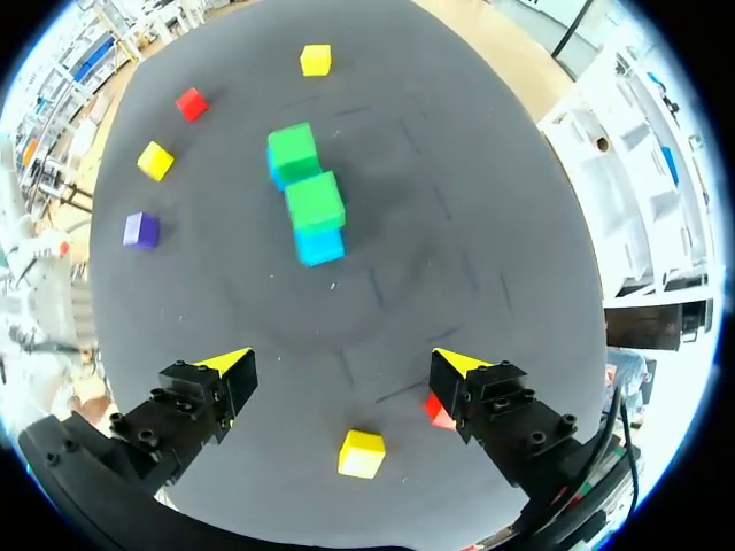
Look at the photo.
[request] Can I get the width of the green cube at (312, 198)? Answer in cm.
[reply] 3.2 centimeters
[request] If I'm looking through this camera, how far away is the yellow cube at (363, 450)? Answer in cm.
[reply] 14.8 centimeters
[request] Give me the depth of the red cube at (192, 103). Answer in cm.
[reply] 19.9 centimeters
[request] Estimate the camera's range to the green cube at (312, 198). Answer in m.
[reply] 0.144 meters
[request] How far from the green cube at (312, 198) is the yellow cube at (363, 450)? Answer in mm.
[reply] 188 millimeters
